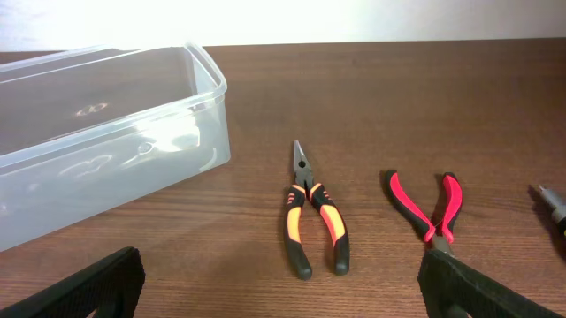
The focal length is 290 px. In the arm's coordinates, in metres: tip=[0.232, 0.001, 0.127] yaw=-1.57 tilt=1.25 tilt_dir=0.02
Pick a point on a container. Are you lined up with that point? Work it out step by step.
Container: at (128, 89)
Going straight down, the gripper lands: below the image
Gap right in the image ≈ -0.214 m
Gap up in the image ≈ 0.298 m
Image right, in the arm's axes = (cos(yaw), sin(yaw)) = (cos(-1.57), sin(-1.57)) = (0.001, -1.000)
Image up, in the arm's axes = (-sin(yaw), cos(yaw)) = (1.000, 0.001)
Move = gap right × image right + gap up × image up = -0.214 × (0.001, -1.000) + 0.298 × (1.000, 0.001) = (0.298, 0.214) m
Goal = tip + move = (0.232, 0.001) + (0.298, 0.214) = (0.530, 0.215) m
Distance to move = √(0.298² + 0.214²) = 0.367 m
Lined up (within 0.02 m)? 0.367 ≥ 0.02, so no
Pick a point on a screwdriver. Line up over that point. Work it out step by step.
Screwdriver: at (553, 200)
Going straight down, the gripper lands: below the image
Gap right in the image ≈ 0.248 m
Gap up in the image ≈ 0.126 m
Image right, in the arm's axes = (cos(yaw), sin(yaw)) = (cos(-1.57), sin(-1.57)) = (0.001, -1.000)
Image up, in the arm's axes = (-sin(yaw), cos(yaw)) = (1.000, 0.001)
Move = gap right × image right + gap up × image up = 0.248 × (0.001, -1.000) + 0.126 × (1.000, 0.001) = (0.126, -0.248) m
Goal = tip + move = (0.232, 0.001) + (0.126, -0.248) = (0.358, -0.247) m
Distance to move = √(0.126² + (-0.248)²) = 0.278 m
Lined up to begin with (within 0.02 m)? 0.278 ≥ 0.02, so no
